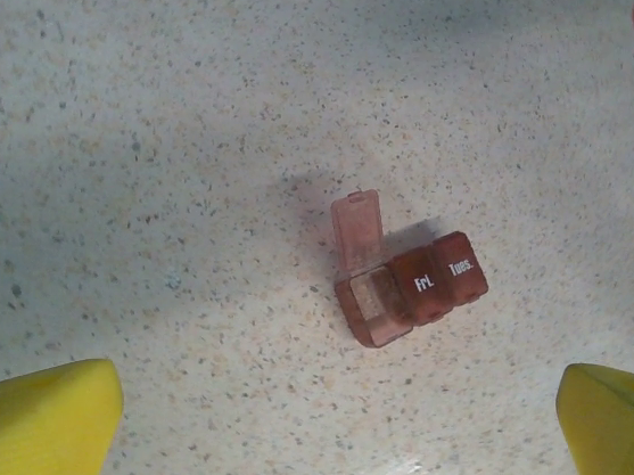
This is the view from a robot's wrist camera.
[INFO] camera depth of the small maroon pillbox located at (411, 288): 23.6 cm
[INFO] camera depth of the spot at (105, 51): 23.4 cm
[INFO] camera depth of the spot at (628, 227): 35.0 cm
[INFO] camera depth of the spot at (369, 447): 23.0 cm
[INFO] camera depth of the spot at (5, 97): 21.2 cm
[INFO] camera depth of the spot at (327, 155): 26.7 cm
